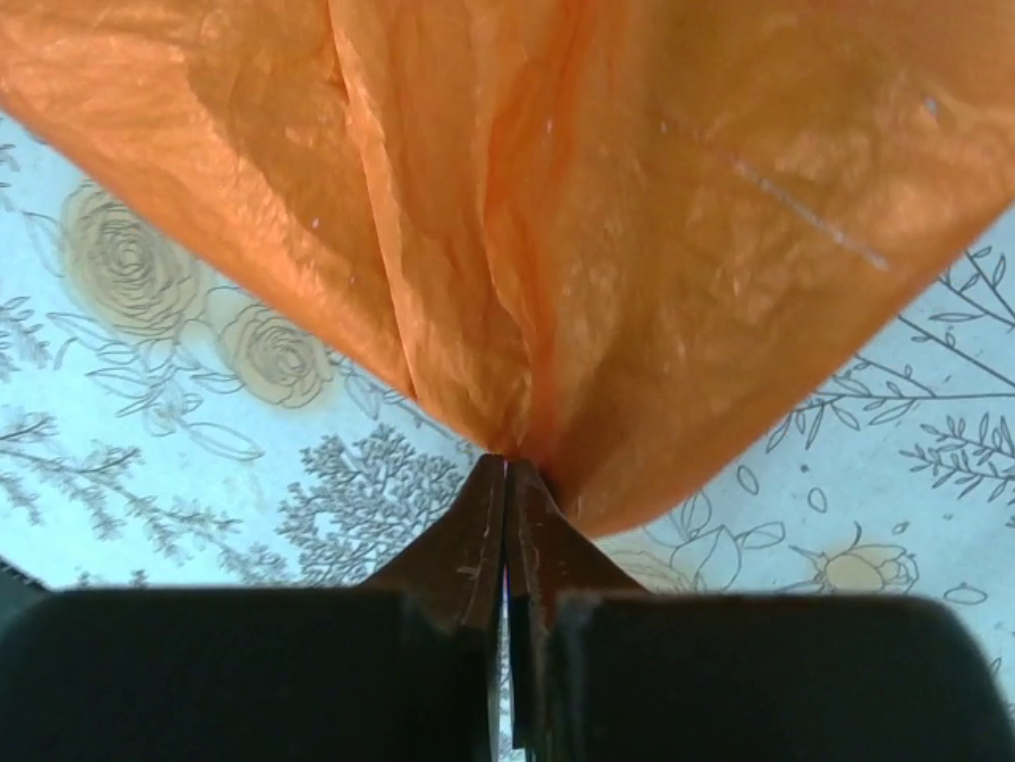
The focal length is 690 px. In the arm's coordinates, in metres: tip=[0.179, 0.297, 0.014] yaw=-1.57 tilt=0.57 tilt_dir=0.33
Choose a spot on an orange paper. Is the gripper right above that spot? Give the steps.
Orange paper: at (595, 207)
Going straight down, the gripper lands at: (517, 452)
Gap right in the picture ≈ 0.017 m
Gap up in the picture ≈ 0.056 m
Picture right, in the arm's axes = (cos(yaw), sin(yaw)) = (cos(-1.57), sin(-1.57)) = (0.001, -1.000)
Picture up, in the arm's axes = (-sin(yaw), cos(yaw)) = (1.000, 0.001)
Move = gap right × picture right + gap up × picture up = 0.017 × (0.001, -1.000) + 0.056 × (1.000, 0.001) = (0.056, -0.017) m
New position = tip + move = (0.179, 0.297) + (0.056, -0.017) = (0.235, 0.280) m
Length of the move = √(0.056² + (-0.017)²) = 0.059 m
Lined up (within 0.02 m)? 0.059 ≥ 0.02, so no
